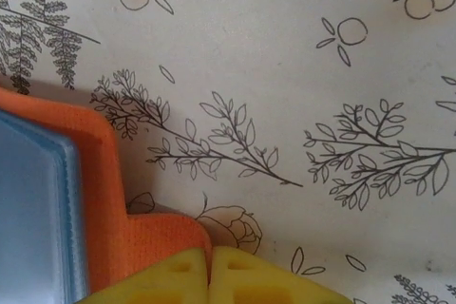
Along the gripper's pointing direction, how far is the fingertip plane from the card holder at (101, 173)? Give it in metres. Approximately 0.011 m
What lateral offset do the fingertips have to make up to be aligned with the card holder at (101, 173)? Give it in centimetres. Left: 2.7 cm
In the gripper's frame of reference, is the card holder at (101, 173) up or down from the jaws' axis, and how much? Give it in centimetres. Up: 2.0 cm
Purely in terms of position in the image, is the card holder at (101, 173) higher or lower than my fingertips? Higher
